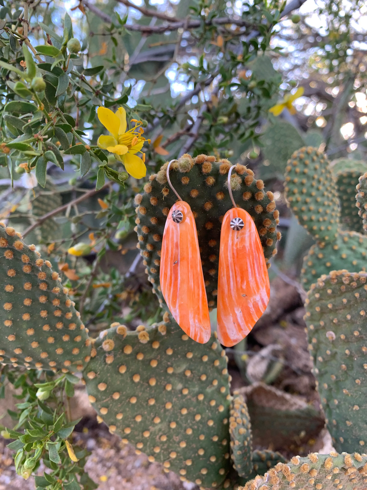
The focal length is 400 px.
The physical length of the orange spiny oyster shell earring located at x=184, y=271 comes to roughly 6.1 cm.
The estimated depth of the green cactus segment located at x=205, y=212 from the camera is 15.4 cm.
The longest measurement of the yellow creosote flower located at x=123, y=140 is around 2.7 cm.
The green cactus segment located at x=205, y=212 has a width of 5.3 cm.
